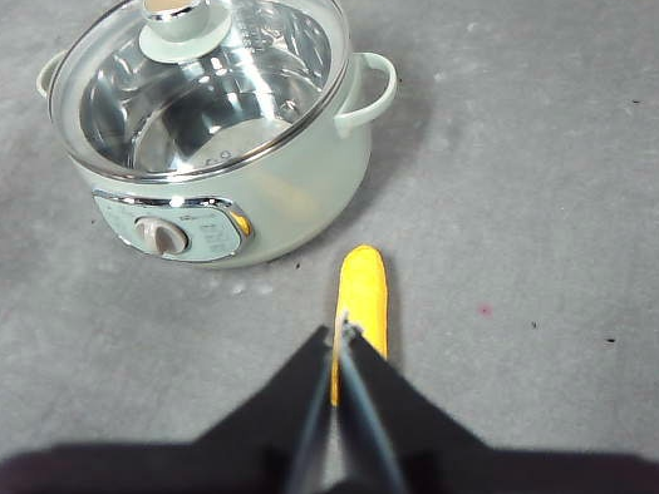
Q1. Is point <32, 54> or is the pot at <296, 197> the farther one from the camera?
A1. Point <32, 54> lies farther out.

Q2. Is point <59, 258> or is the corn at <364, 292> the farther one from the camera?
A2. Point <59, 258> lies farther out.

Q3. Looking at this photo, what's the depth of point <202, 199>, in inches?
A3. I'd say 15.2 in.

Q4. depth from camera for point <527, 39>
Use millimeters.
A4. Estimated at 581 mm.

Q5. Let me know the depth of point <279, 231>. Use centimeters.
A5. It's about 43.3 cm away.

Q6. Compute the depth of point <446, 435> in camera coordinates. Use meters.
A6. Roughly 0.084 m from the viewpoint.

